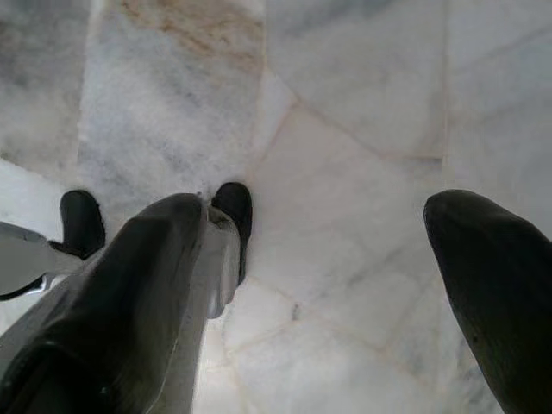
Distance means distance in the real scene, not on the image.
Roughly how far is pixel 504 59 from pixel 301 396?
71.4 centimetres

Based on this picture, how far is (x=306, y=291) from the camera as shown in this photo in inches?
25.54

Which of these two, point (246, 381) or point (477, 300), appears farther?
point (246, 381)

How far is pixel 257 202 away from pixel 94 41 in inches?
15.62

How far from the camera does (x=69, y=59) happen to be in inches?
23.85

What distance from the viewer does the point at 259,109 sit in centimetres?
61.2

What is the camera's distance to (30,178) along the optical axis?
634 mm

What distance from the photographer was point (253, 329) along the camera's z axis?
66.1 centimetres

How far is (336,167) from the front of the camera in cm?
62.0

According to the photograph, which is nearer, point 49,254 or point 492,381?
point 492,381

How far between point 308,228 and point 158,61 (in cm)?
39.5

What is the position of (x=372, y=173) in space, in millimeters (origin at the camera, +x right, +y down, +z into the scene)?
(172, -53, 617)

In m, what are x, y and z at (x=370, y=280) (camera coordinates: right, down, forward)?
(0.174, 0.140, 0.636)

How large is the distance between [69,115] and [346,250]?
55.2 centimetres

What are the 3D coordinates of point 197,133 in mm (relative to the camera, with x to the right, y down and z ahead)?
(-138, -125, 619)

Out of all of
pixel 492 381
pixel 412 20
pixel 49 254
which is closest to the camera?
pixel 492 381

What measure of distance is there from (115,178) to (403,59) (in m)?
0.550

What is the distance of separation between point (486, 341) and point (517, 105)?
678mm

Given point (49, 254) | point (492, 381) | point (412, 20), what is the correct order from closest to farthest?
1. point (492, 381)
2. point (49, 254)
3. point (412, 20)

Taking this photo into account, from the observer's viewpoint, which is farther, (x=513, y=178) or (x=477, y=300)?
(x=513, y=178)

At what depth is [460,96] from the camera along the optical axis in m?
0.600

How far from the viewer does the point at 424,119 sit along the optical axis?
604 mm

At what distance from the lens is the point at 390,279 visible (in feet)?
2.079
